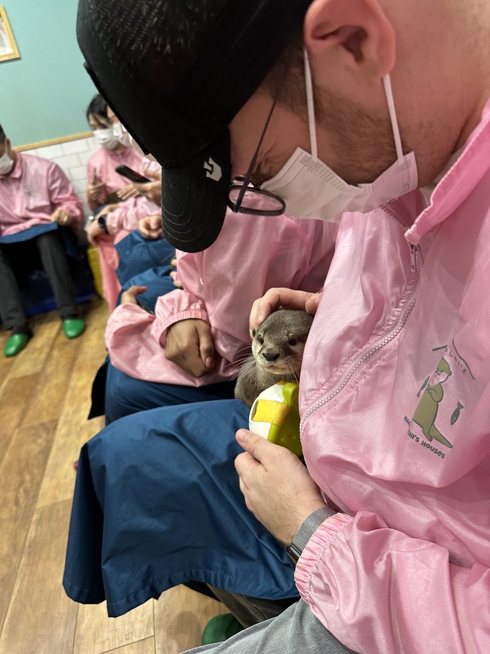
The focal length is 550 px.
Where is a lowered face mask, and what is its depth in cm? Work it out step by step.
Position in the image: (327, 185)
Edge pixels: (261, 188), (415, 160)
Size in the image = sqrt((415 - 261)^2 + (188 - 160)^2) = 157 px
Real size: about 14.5 cm
Depth = focal length * real size / size in the image = 550 * 14.5 / 157 = 50.8 cm
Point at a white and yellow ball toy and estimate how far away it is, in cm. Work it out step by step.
Position in the image: (277, 416)
Edge pixels: (272, 386), (296, 456)
Size in the image = sqrt((296 - 272)^2 + (456 - 386)^2) = 74 px
Real size: about 9.5 cm
Depth = focal length * real size / size in the image = 550 * 9.5 / 74 = 70.6 cm
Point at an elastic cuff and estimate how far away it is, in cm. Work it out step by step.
Position in the image: (317, 550)
Edge pixels: (298, 589), (339, 513)
Size in the image = sqrt((339 - 298)^2 + (589 - 513)^2) = 86 px
Real size: about 8.2 cm
Depth = focal length * real size / size in the image = 550 * 8.2 / 86 = 52.4 cm
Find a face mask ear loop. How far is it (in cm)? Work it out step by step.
Position in the image: (310, 106)
Edge pixels: (305, 49), (315, 158)
Size in the image = sqrt((315 - 305)^2 + (158 - 49)^2) = 109 px
Real size: about 9.0 cm
Depth = focal length * real size / size in the image = 550 * 9.0 / 109 = 45.4 cm
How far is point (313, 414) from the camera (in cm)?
58.6
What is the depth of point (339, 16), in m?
0.399
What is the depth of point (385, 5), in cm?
40.1
